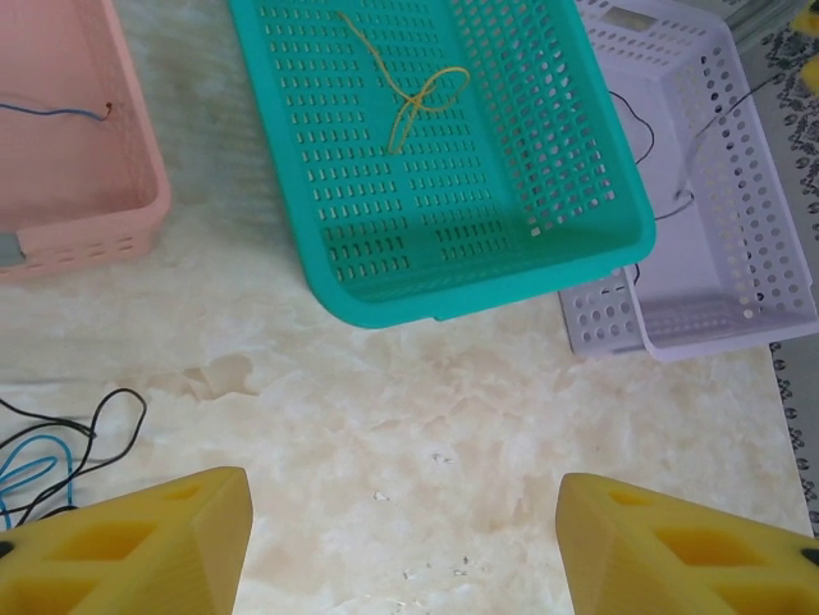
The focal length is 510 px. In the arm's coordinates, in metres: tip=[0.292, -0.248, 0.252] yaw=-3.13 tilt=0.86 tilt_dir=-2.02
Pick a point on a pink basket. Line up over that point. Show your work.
Pink basket: pixel (86, 191)
Going straight down, the gripper lands at: (218, 472)
Offset right in the picture ≈ -0.093 m
Offset up in the picture ≈ 0.159 m
Picture right, in the arm's axes = (cos(yaw), sin(yaw)) = (cos(-3.13), sin(-3.13)) = (-1.000, -0.012)
Picture up, in the arm's axes = (-sin(yaw), cos(yaw)) = (0.012, -1.000)
Move = offset right · picture right + offset up · picture up = -0.093 · (-1.000, -0.012) + 0.159 · (0.012, -1.000) = (0.095, -0.158) m
Goal = tip + move = (0.292, -0.248) + (0.095, -0.158) = (0.387, -0.406) m
Length of the move = √(0.095² + (-0.158)²) = 0.184 m
Lined up already (within 0.02 m)? 0.184 ≥ 0.02, so no
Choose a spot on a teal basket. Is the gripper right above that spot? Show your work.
Teal basket: pixel (509, 199)
Going straight down, the gripper lands at: (218, 472)
Offset right in the picture ≈ 0.213 m
Offset up in the picture ≈ 0.224 m
Picture right, in the arm's axes = (cos(yaw), sin(yaw)) = (cos(-3.13), sin(-3.13)) = (-1.000, -0.012)
Picture up, in the arm's axes = (-sin(yaw), cos(yaw)) = (0.012, -1.000)
Move = offset right · picture right + offset up · picture up = 0.213 · (-1.000, -0.012) + 0.224 · (0.012, -1.000) = (-0.210, -0.227) m
Goal = tip + move = (0.292, -0.248) + (-0.210, -0.227) = (0.082, -0.475) m
Length of the move = √((-0.210)² + (-0.227)²) = 0.309 m
Lined up (within 0.02 m)? 0.309 ≥ 0.02, so no
